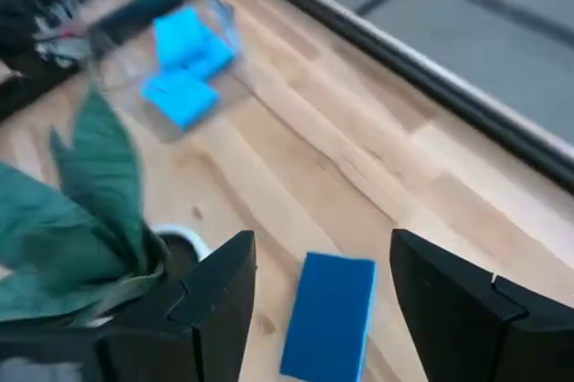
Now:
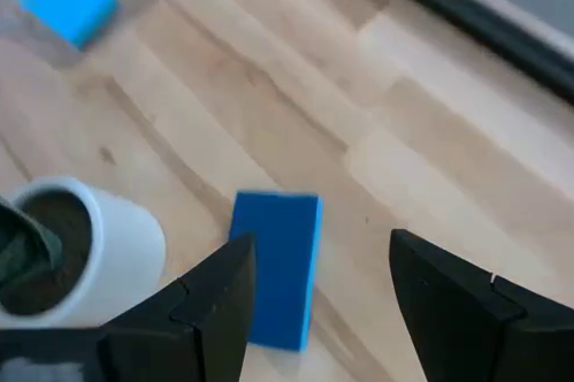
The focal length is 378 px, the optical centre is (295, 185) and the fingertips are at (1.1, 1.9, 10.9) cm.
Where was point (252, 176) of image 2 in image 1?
[320, 243]
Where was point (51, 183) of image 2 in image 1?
[156, 229]
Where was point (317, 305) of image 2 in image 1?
[371, 357]
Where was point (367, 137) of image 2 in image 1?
[417, 218]
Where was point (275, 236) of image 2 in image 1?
[337, 292]
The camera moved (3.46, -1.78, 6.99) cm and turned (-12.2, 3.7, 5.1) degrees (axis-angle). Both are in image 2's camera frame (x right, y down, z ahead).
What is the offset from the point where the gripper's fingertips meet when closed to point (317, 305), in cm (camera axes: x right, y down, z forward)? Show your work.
Same point in image 1: (371, 357)
Lens distortion: small
Without the rotation = (371, 357) rotated by (12.2, -3.7, -5.1) degrees = (352, 260)
Disparity in y = 260 - 305 = -45 px
Pixels from centre = 260 - 185 = 75 px
Depth = (focal length * move down - pixels from centre * move ahead) / disparity = (378 * (-1.78) - 75 * 6.99) / (-45) = (-672.84 - 524.25) / (-45) = -1197.09 / (-45) = 26.6 cm
Right of the camera = (x - centre x) * depth / focal length = (317 - 295) * 26.6 / 378 = 1.5 cm
Down from the camera = (y - centre y) * depth / focal length = (305 - 185) * 26.6 / 378 = 8.4 cm
Offset = (right, down, depth) - fingertips = (1.5, 8.4, 26.6) - (1.1, 1.9, 10.9) = (0.4, 6.5, 15.7) cm
Would the fingertips close on that exact spot? no
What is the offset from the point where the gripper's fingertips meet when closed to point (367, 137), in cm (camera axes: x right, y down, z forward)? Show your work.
Same point in image 1: (417, 218)
Lens distortion: small
Without the rotation = (417, 218) rotated by (12.2, -3.7, -5.1) degrees = (390, 128)
Disparity in x = 390 - 367 = 23 px
Pixels from centre = 390 - 295 = 95 px
Depth = (focal length * move right - pixels from centre * move ahead) / disparity = (378 * 3.46 - 95 * 6.99) / 23 = (1307.88 - 664.05) / 23 = 643.83 / 23 = 28.0 cm
Right of the camera = (x - centre x) * depth / focal length = (367 - 295) * 28.0 / 378 = 5.3 cm
Down from the camera = (y - centre y) * depth / focal length = (137 - 185) * 28.0 / 378 = -3.6 cm
Offset = (right, down, depth) - fingertips = (5.3, -3.6, 28.0) - (1.1, 1.9, 10.9) = (4.2, -5.5, 17.1) cm
Would the fingertips close on that exact spot? no
